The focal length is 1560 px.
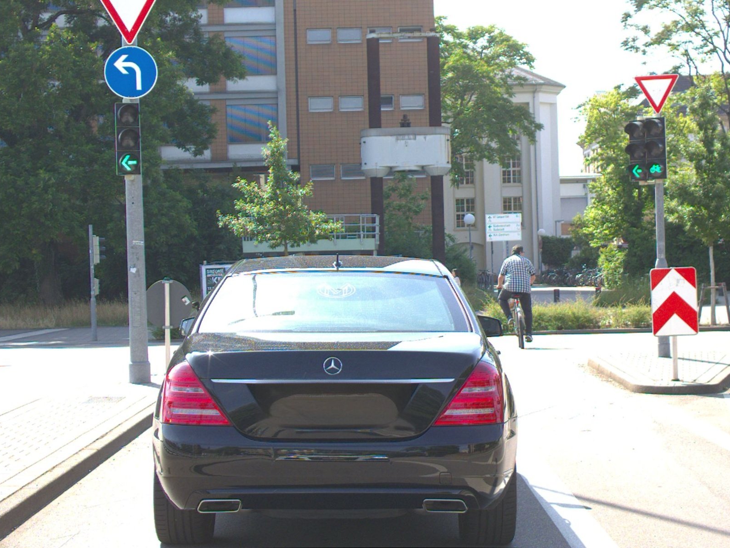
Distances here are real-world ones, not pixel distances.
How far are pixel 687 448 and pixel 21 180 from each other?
147 ft

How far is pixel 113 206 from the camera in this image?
57.1 m

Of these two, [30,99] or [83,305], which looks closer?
[30,99]

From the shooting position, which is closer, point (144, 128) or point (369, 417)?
point (369, 417)

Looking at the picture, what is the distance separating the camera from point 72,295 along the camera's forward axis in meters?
61.0

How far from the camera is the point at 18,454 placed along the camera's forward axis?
11201 millimetres

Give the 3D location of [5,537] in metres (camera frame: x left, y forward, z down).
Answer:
(1.88, 8.22, 1.37)

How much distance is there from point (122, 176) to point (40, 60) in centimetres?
504

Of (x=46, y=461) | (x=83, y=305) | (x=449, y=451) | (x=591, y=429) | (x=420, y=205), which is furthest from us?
(x=420, y=205)

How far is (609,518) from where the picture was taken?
360 inches

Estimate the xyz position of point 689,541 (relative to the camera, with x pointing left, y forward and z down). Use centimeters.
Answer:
(-175, 839, 143)

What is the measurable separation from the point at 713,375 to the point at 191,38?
4897 centimetres

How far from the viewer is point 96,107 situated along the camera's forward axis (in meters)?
63.7

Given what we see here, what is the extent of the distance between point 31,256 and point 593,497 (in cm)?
4759

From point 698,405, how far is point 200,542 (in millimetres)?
9163

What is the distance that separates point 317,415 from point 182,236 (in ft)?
172

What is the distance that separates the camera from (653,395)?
1720 cm

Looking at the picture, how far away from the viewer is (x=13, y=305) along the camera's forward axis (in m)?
63.6

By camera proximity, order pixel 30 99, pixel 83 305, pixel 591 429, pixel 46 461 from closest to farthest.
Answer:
pixel 46 461 → pixel 591 429 → pixel 30 99 → pixel 83 305

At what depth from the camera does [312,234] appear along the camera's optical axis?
45.5 m

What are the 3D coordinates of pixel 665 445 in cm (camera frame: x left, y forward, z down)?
(-244, 1263, 138)

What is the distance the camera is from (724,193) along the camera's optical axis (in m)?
42.8

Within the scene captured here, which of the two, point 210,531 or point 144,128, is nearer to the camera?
point 210,531
